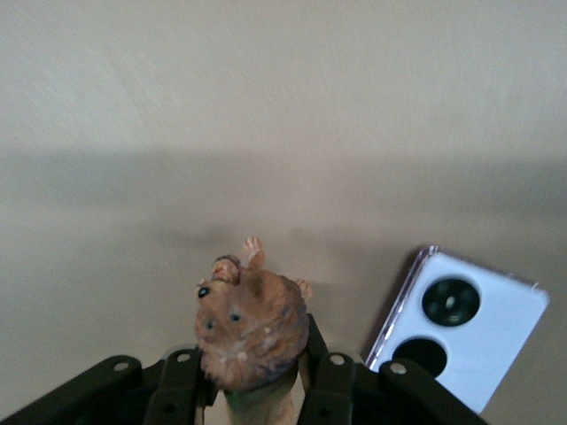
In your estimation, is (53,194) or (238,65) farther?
(53,194)

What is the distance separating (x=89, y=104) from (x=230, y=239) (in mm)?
107

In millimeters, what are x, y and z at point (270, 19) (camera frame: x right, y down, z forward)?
(-8, -100, 172)

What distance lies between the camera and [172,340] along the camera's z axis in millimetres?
219

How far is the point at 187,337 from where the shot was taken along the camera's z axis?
8.58 inches

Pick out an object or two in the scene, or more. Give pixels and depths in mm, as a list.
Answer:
- small orange-brown lion statue [252, 328]: 106 mm
- squarish lavender folded flip phone [465, 323]: 190 mm

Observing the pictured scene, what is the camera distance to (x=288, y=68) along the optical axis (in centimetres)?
17.7

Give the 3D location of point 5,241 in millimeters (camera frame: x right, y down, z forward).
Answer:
(-173, 15, 210)

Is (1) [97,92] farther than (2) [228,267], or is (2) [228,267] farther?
(1) [97,92]

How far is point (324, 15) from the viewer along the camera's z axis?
170mm

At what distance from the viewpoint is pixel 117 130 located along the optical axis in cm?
19.0

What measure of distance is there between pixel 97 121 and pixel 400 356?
8.51 inches

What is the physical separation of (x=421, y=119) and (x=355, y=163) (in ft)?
0.133

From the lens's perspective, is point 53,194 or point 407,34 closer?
point 407,34

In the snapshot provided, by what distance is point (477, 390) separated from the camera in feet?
0.658

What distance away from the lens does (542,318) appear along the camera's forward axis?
202mm

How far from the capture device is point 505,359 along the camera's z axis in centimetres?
19.5

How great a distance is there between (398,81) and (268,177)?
8.4cm
